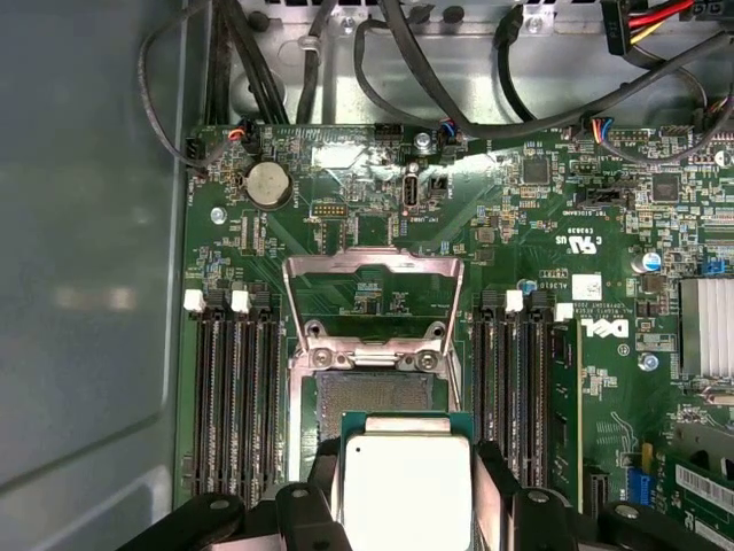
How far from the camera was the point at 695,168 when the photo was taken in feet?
0.670

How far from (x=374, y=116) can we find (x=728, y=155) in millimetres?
164

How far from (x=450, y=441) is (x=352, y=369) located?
6.6cm

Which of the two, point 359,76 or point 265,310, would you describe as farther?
point 359,76

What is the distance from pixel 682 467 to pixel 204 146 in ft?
0.789

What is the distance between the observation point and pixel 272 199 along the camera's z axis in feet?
0.675

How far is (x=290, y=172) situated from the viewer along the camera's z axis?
21.2 centimetres

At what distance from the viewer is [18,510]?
0.121 meters

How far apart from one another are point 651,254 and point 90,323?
0.725 feet

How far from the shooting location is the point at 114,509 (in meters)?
0.166

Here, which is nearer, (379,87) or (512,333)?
(512,333)

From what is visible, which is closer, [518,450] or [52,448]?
[52,448]

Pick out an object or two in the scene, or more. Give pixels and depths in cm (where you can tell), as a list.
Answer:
- finned heatsink (705, 327): 18.9 cm
- cpu cover (416, 264)

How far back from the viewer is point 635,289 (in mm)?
202

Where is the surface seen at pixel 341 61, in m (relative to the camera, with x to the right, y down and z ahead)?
(-0.012, -0.113, 0.230)

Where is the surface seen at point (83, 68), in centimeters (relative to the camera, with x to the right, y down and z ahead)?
(-8.9, -6.8, 14.2)

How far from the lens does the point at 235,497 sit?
10.5 cm

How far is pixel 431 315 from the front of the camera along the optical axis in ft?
0.672
